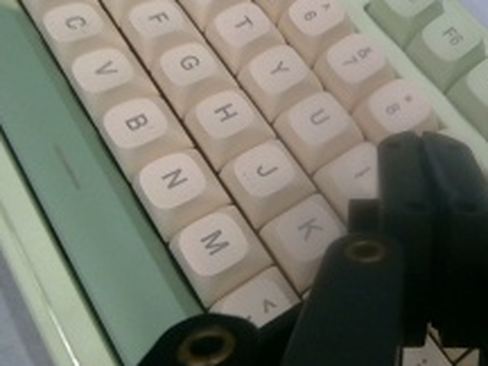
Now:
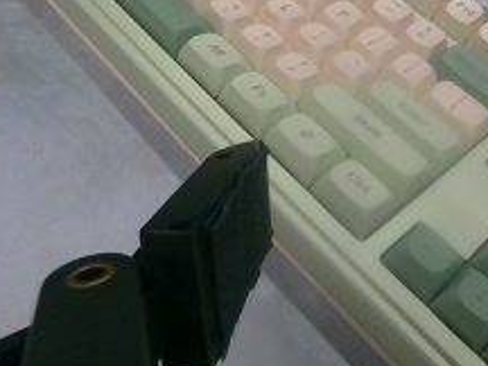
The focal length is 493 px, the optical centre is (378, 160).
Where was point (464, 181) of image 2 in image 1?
out of view
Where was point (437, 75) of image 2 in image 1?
out of view
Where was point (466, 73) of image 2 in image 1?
out of view
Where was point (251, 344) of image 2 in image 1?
out of view
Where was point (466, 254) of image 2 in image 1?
out of view
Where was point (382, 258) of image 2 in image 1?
out of view
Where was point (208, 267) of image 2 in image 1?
on the gripper
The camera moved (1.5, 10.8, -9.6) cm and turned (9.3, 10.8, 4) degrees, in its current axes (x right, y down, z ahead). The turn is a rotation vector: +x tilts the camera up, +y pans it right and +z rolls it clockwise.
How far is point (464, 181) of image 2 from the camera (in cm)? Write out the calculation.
Same point in image 1: out of view, so can't triangulate
Estimated depth ≈ 16.9 cm
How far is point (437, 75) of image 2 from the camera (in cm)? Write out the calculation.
Same point in image 1: out of view, so can't triangulate
Estimated depth ≈ 19.7 cm
